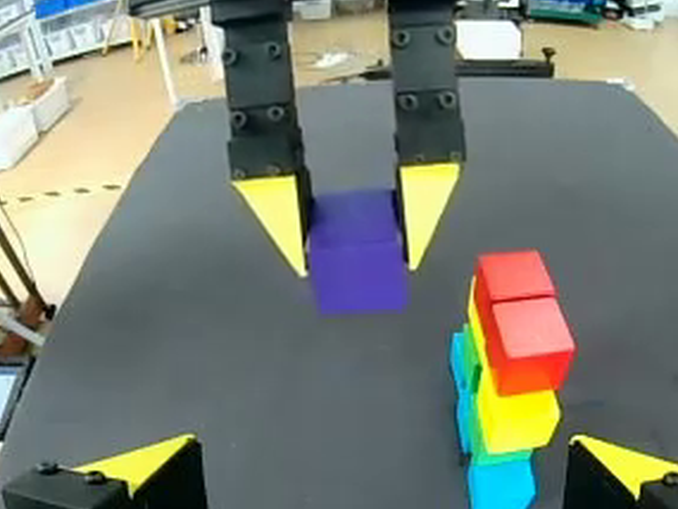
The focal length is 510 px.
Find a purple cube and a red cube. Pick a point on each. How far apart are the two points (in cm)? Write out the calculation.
Purple cube: at (358, 272), depth ≈ 16.7 cm
Red cube: at (526, 331), depth ≈ 20.4 cm
Offset across the image ≈ 7.1 cm
Depth offset = 20.4 − 16.7 = 3.7 cm
Total distance = √(offset across the image² + depth offset²) = √(7.1² + 3.7²) = 8.0 cm
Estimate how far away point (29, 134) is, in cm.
232.7
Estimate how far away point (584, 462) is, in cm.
9.4
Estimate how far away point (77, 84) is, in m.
3.110
